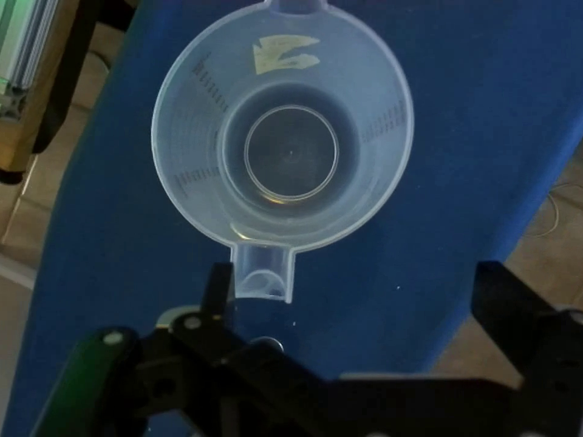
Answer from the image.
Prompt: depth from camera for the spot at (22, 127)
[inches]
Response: 17.2 inches

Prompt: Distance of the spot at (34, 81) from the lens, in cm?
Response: 42.6 centimetres

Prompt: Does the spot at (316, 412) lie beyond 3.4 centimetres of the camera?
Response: yes

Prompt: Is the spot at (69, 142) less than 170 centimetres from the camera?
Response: yes

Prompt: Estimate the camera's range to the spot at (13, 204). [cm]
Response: 120.4 centimetres

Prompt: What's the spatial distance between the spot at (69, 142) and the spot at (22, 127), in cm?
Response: 83.1 centimetres

